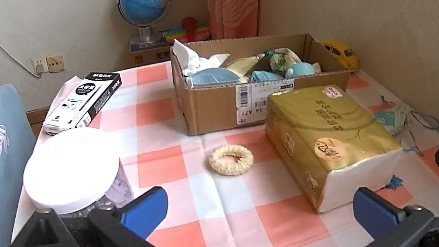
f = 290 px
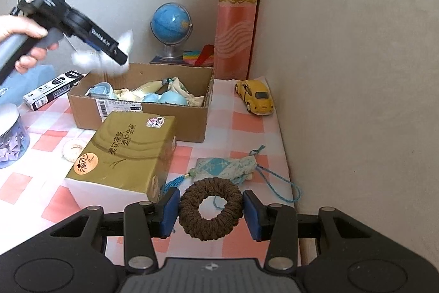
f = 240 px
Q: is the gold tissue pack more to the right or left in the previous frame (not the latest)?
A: Right.
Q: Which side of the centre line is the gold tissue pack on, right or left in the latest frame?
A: Left.
